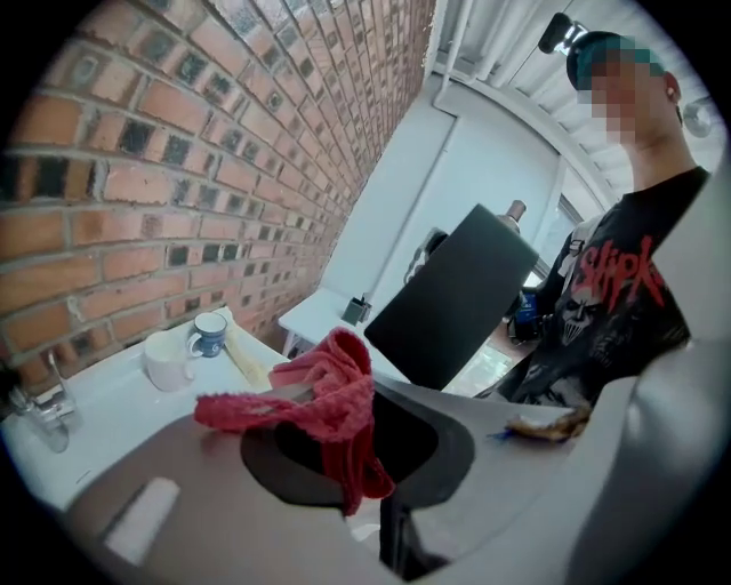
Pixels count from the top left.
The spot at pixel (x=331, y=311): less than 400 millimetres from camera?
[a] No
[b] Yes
[a]
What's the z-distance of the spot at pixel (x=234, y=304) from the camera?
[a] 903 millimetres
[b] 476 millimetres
[b]
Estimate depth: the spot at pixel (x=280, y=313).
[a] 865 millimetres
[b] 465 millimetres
[a]
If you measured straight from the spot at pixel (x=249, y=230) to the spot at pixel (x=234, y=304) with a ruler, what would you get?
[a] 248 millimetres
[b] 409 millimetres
[a]
